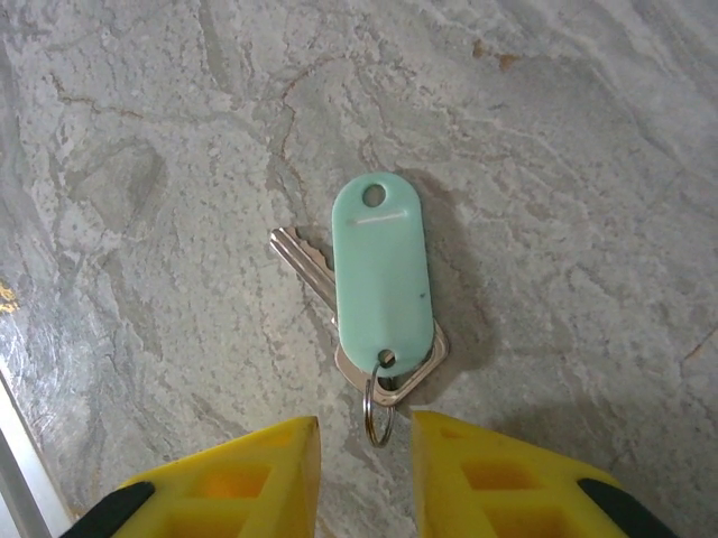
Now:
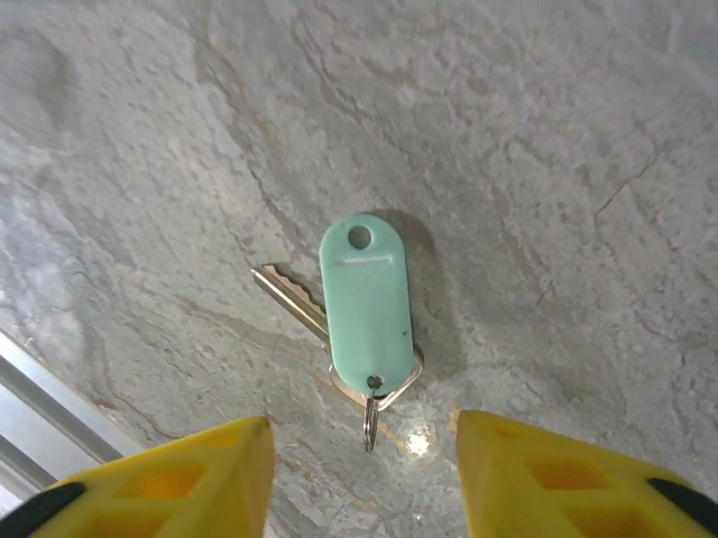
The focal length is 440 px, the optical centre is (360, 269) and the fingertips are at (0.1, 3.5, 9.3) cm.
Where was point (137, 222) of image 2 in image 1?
[176, 311]
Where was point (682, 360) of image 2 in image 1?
out of view
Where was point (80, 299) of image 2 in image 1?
[98, 384]
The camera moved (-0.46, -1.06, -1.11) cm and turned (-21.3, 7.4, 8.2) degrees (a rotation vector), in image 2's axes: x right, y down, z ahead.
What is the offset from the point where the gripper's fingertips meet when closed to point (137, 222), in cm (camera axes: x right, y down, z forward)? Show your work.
Match in image 1: (176, 311)
Lens distortion: small
Without the rotation = (176, 311) rotated by (21.3, -7.4, -8.2) degrees = (96, 175)
Disparity in y = 175 − 222 = -47 px
Pixels from centre = 175 − 269 = -94 px
Depth = (focal length × move down − pixels from centre × move ahead) ÷ disparity = (440 × (-1.06) − (-94) × (-1.11)) ÷ (-47) = (-466.4 − 104.34) ÷ (-47) = -570.74 ÷ (-47) = 12.1 cm
Right of the camera = (x − centre x) × depth ÷ focal length = (137 − 360) × 12.1 ÷ 440 = -6.1 cm
Down from the camera = (y − centre y) × depth ÷ focal length = (222 − 269) × 12.1 ÷ 440 = -1.3 cm
From the fingertips = (right, down, depth) − fingertips = (-6.1, -1.3, 12.1) − (0.1, 3.5, 9.3) = (-6.2, -4.8, 2.8) cm
Between the fingers? no
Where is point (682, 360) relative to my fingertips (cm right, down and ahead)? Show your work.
Match in image 1: out of view, so can't triangulate
Depth ≈ 10.8 cm
Right of the camera = (x − centre x) × depth ÷ focal length = (682 − 360) × 10.8 ÷ 440 = 7.9 cm
Down from the camera = (y − centre y) × depth ÷ focal length = (360 − 269) × 10.8 ÷ 440 = 2.2 cm
From the fingertips = (right, down, depth) − fingertips = (7.9, 2.2, 10.8) − (0.1, 3.5, 9.3) = (7.8, -1.3, 1.5) cm
Between the fingers? no
